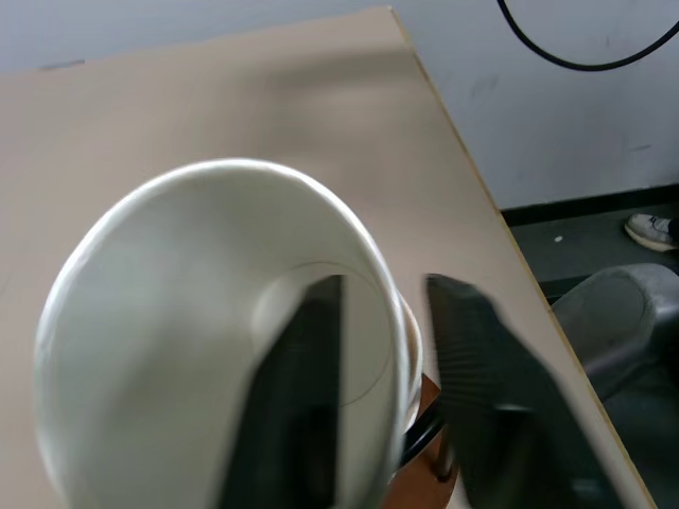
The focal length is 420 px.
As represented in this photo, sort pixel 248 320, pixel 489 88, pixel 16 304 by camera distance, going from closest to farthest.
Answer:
1. pixel 248 320
2. pixel 16 304
3. pixel 489 88

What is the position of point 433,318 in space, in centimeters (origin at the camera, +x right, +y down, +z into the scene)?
(1.9, 1.3, 8.7)

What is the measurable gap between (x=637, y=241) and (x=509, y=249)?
112.7 cm

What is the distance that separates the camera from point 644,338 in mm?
376

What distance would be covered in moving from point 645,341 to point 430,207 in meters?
0.245

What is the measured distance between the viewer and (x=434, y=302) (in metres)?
0.088

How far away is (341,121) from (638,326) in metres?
0.332

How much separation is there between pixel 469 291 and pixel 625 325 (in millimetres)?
386

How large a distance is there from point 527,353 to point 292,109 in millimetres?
391

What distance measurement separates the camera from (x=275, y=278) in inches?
5.99

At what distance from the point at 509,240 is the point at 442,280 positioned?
0.224 meters

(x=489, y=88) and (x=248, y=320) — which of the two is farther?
(x=489, y=88)

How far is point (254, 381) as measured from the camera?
0.227 ft

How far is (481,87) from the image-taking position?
0.894 metres

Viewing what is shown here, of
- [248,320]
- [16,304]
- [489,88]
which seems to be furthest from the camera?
[489,88]

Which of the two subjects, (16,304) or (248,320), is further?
(16,304)

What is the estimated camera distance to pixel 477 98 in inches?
35.93

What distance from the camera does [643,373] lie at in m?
0.386

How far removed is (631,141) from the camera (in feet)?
3.422

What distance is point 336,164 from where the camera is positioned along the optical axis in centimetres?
36.0

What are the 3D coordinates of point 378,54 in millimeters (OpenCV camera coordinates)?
(43, -227, 467)

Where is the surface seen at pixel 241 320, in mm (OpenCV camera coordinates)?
(-35, 23, 149)
